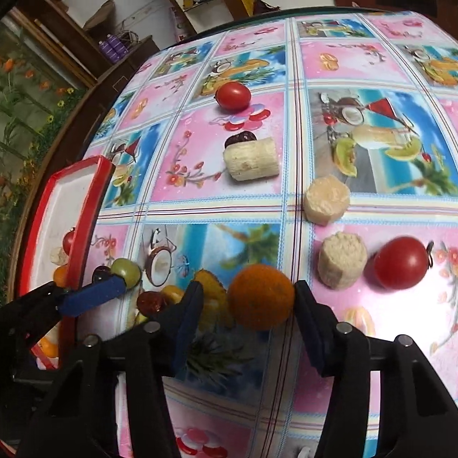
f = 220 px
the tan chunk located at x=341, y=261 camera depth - 9.8 centimetres.
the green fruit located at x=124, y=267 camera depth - 15.4 centimetres.
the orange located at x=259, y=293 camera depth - 10.2 centimetres.
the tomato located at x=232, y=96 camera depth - 17.7 centimetres.
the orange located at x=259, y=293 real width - 3.4 centimetres.
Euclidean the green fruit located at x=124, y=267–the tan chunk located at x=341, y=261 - 15.6 centimetres.
